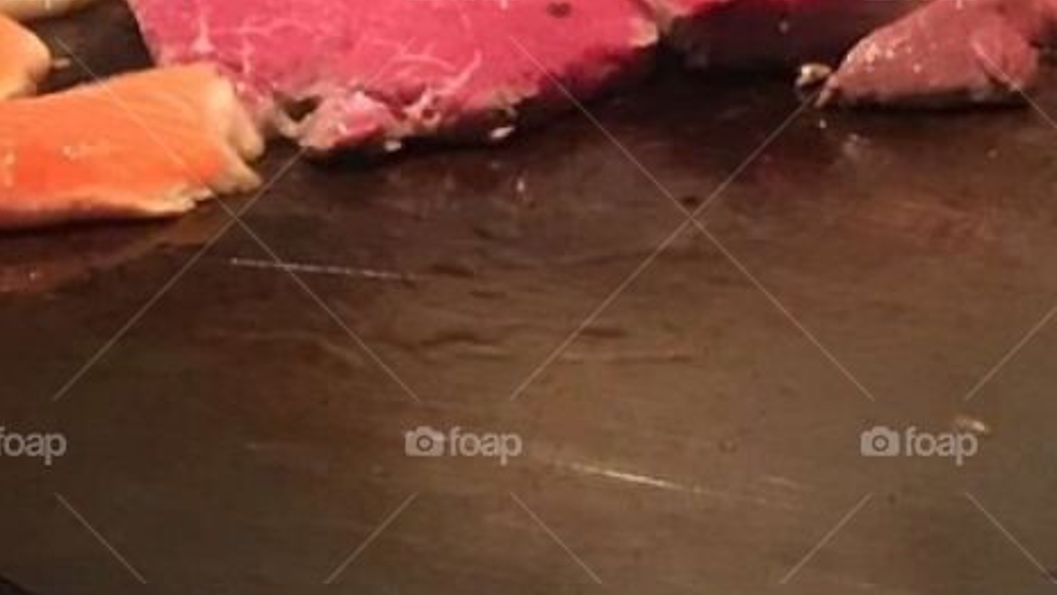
The raw beef slice near (392, 30) is how far from the camera? Answer in a sentence.

The raw beef slice near (392, 30) sits about 109.3 centimetres away.

